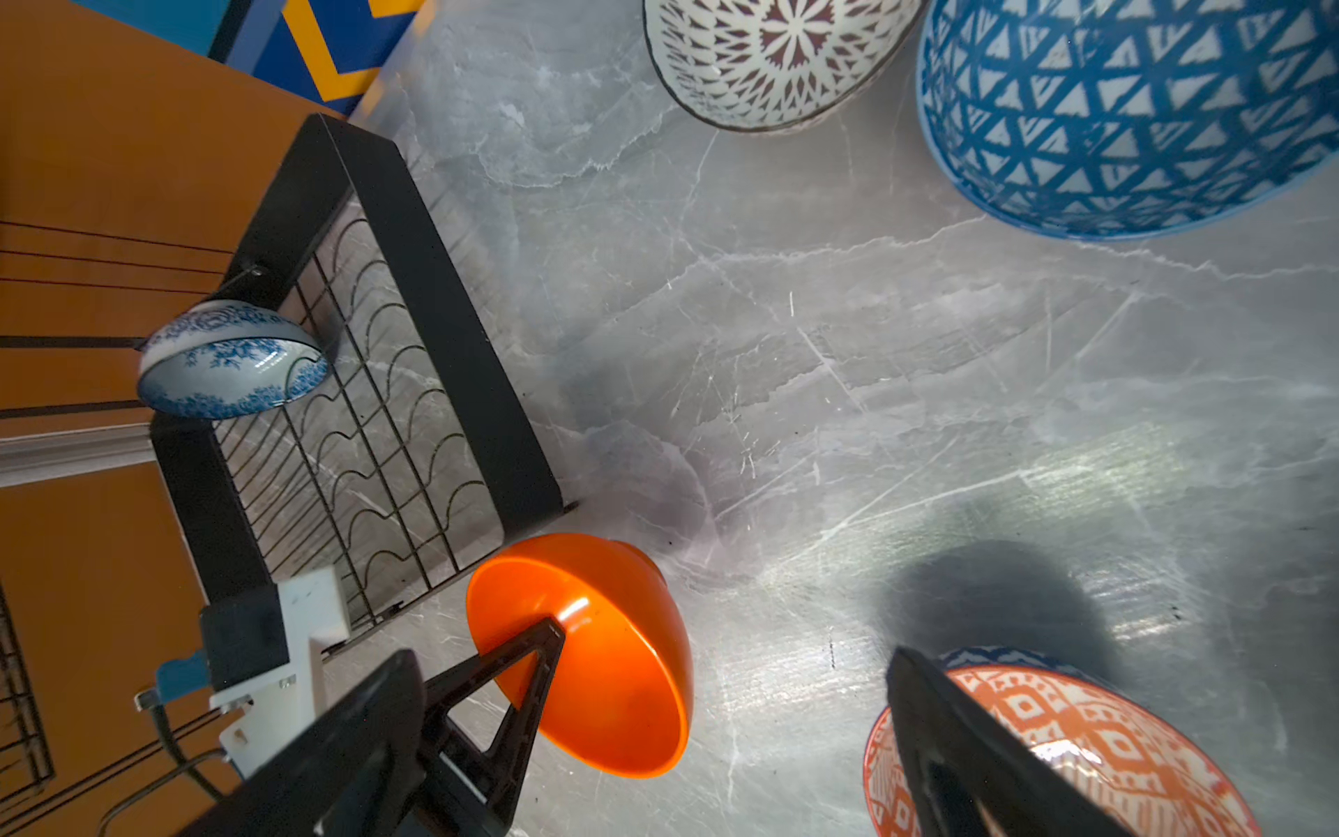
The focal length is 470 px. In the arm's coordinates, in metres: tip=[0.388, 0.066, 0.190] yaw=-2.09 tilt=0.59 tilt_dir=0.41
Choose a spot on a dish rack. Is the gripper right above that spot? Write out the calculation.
Dish rack: pixel (388, 478)
Where the gripper would land: (806, 468)
Gap right in the image ≈ -0.317 m
Gap up in the image ≈ -0.038 m
Image right, in the arm's axes = (cos(yaw), sin(yaw)) = (cos(-2.09), sin(-2.09)) = (-0.496, -0.868)
Image up, in the arm's axes = (-sin(yaw), cos(yaw)) = (0.868, -0.496)
Move = gap right × image right + gap up × image up = -0.317 × (-0.496, -0.868) + (-0.038) × (0.868, -0.496) = (0.124, 0.294) m
Goal = tip + move = (0.388, 0.066) + (0.124, 0.294) = (0.512, 0.360) m
Length of the move = √(0.124² + 0.294²) = 0.319 m
Lined up (within 0.02 m)? 0.319 ≥ 0.02, so no
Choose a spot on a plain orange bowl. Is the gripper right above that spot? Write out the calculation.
Plain orange bowl: pixel (621, 692)
Where the gripper would land: (806, 468)
Gap right in the image ≈ -0.073 m
Gap up in the image ≈ -0.100 m
Image right, in the arm's axes = (cos(yaw), sin(yaw)) = (cos(-2.09), sin(-2.09)) = (-0.496, -0.868)
Image up, in the arm's axes = (-sin(yaw), cos(yaw)) = (0.868, -0.496)
Move = gap right × image right + gap up × image up = -0.073 × (-0.496, -0.868) + (-0.100) × (0.868, -0.496) = (-0.051, 0.113) m
Goal = tip + move = (0.388, 0.066) + (-0.051, 0.113) = (0.337, 0.179) m
Length of the move = √((-0.051)² + 0.113²) = 0.124 m
Lined up (within 0.02 m)? 0.124 ≥ 0.02, so no
